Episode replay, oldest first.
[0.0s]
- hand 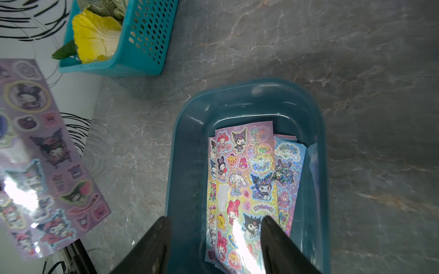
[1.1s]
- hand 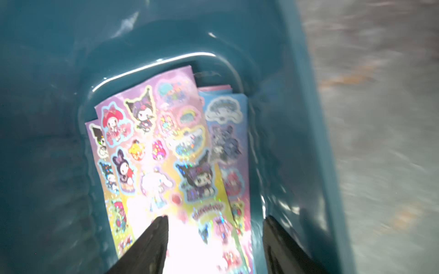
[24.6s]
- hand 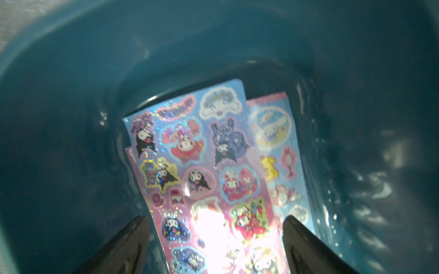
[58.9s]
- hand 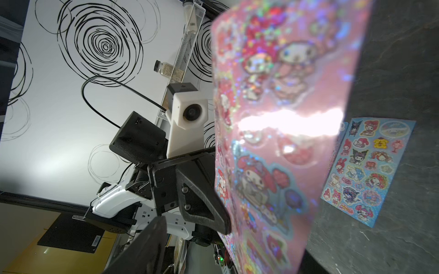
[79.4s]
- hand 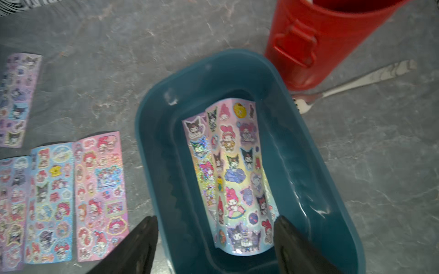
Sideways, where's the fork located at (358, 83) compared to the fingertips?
right 7.4 inches
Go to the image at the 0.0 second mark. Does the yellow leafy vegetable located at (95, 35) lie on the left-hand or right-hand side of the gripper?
left
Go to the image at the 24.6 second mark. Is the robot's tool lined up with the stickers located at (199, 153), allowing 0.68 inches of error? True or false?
false
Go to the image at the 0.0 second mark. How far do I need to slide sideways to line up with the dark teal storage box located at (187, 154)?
left 1.7 inches
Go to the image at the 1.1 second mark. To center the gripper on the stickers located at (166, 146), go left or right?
left
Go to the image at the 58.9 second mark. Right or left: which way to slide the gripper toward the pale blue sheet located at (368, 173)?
right
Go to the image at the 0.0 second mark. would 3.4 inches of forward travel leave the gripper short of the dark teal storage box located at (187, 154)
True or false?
true
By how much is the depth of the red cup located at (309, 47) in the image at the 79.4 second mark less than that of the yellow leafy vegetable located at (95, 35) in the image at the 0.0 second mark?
7.6 inches
